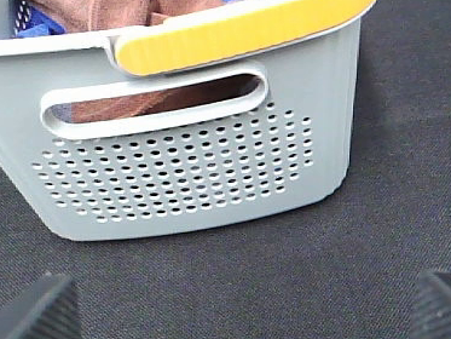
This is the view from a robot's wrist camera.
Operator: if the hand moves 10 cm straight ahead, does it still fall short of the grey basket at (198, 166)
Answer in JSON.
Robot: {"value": true}
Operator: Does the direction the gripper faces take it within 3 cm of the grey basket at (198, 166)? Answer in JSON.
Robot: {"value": false}
